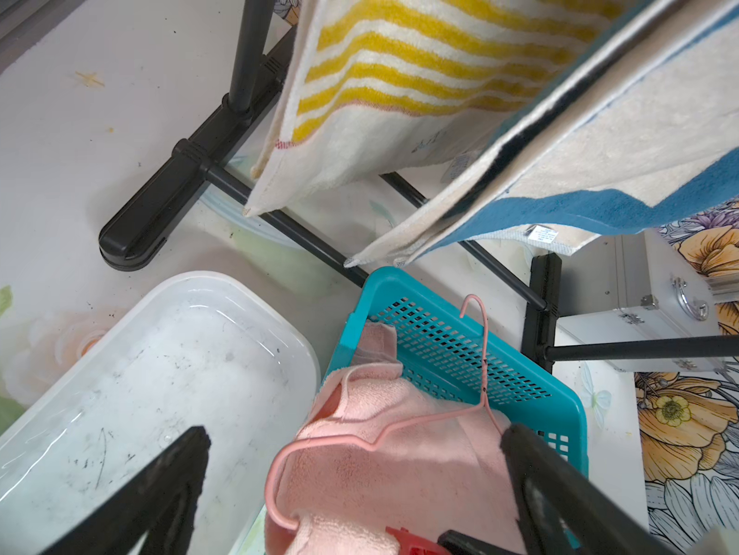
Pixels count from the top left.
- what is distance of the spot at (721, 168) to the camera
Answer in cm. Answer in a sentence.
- That's 27.0 cm.
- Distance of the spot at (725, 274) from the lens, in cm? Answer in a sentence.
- The spot at (725, 274) sits about 67.5 cm away.
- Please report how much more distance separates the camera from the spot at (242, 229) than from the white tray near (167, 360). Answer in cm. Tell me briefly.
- Looks like 6.3 cm.
